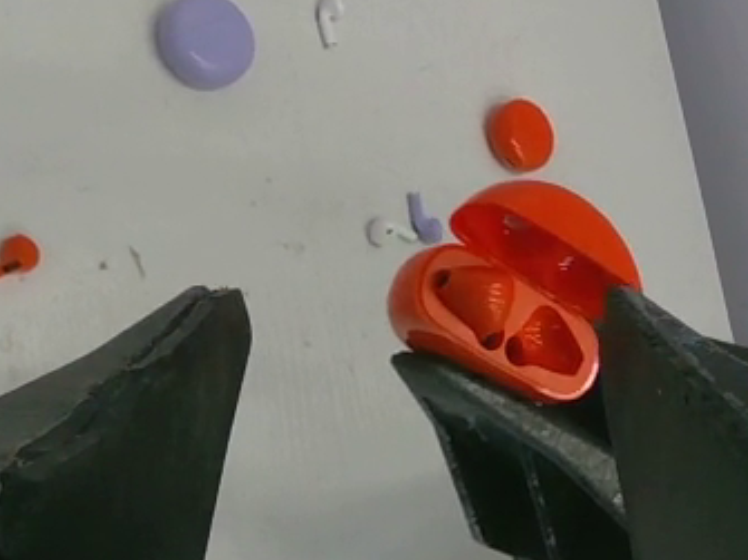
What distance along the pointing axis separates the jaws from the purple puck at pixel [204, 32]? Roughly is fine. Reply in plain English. The remaining forward travel before the fingers are even with the purple puck at pixel [204, 32] is 0.26 m.
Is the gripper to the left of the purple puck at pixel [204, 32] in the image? No
